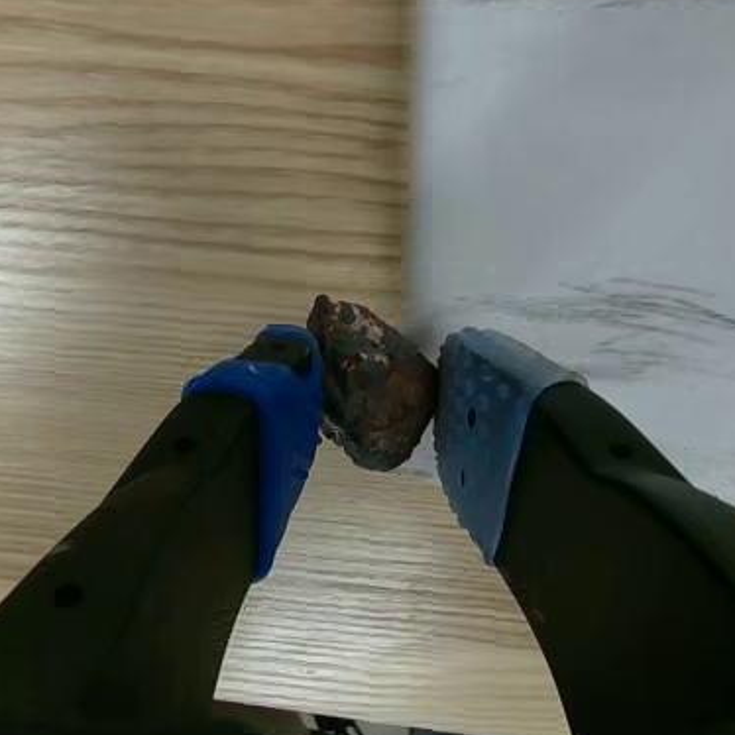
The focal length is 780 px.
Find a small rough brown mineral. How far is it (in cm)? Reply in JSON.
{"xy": [370, 382], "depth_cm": 13.1}
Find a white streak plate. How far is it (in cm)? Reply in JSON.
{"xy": [700, 142], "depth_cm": 10.0}
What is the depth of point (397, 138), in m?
0.118
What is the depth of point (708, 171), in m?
0.102
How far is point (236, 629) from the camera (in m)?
0.184
